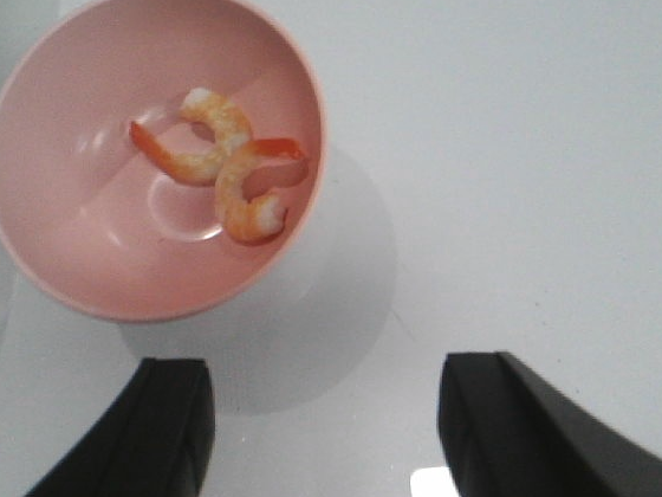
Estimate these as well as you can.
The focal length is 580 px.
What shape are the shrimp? They are curved, roughly like the letter C.
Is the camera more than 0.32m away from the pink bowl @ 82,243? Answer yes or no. No
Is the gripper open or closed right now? The gripper is open, with its two dark fingers apart.
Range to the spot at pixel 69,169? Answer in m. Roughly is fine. 0.25m
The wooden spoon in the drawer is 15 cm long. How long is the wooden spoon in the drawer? The wooden spoon in the drawer is 15 cm long.
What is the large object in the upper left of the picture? It is a pink bowl.
